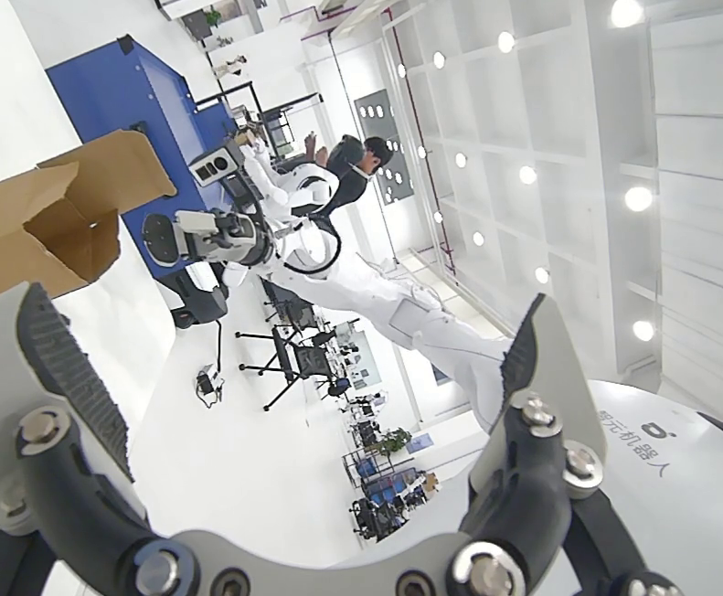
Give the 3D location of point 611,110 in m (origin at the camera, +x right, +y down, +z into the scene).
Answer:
(2.226, -1.670, 3.962)

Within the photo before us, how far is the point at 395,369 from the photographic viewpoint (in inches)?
244.45

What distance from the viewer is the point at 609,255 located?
4561mm

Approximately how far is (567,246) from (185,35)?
18.762ft

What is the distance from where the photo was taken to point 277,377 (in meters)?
4.76

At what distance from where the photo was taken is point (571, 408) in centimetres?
9.5

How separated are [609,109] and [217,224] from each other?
14.743 ft

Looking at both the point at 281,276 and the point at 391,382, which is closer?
the point at 281,276

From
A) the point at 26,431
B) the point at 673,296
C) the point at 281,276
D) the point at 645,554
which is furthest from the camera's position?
the point at 673,296

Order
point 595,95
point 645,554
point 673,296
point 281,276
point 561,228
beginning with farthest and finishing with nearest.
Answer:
1. point 561,228
2. point 673,296
3. point 595,95
4. point 281,276
5. point 645,554

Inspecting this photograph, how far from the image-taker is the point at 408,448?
239.94 inches

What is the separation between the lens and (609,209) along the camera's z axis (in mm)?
4353

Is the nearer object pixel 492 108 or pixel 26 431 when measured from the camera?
pixel 26 431

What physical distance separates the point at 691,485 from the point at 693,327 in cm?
497.4

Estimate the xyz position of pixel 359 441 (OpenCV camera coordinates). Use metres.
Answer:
(-0.027, 1.967, 6.041)

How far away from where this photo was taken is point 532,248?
5.88m

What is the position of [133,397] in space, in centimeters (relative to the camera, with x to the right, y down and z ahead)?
(-29.0, 12.7, 53.3)

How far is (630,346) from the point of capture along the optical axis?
507.7 centimetres

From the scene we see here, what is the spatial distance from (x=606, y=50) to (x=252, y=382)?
13.943 ft

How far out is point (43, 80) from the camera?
0.58m

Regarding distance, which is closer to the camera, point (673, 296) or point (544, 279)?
point (673, 296)

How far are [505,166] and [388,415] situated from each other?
3.63 m

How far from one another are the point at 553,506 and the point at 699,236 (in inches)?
190.08
